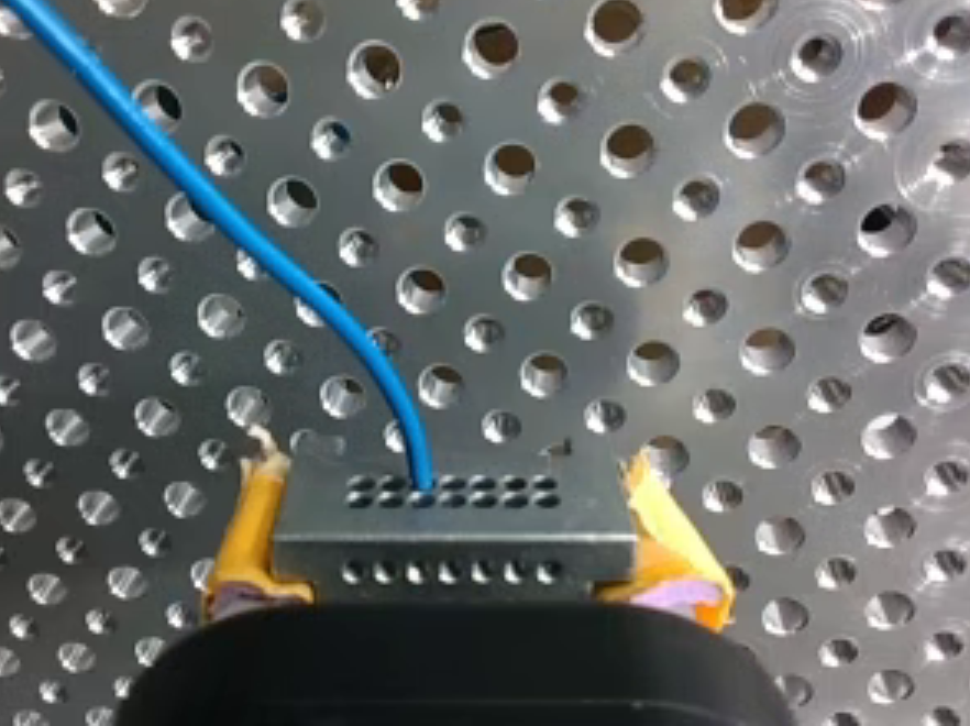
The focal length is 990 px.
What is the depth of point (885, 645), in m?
0.20
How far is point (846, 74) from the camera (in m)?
0.16
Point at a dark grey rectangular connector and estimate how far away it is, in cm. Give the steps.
Location: (516, 536)
Opposite edges: (278, 528), (631, 528)
Size in the image = 631 − 278 = 353 px
True size ≈ 4.1 cm
Distance = focal length × true size ÷ size in the image = 990 × 4.1 ÷ 353 = 11.5 cm
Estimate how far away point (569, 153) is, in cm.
17.0
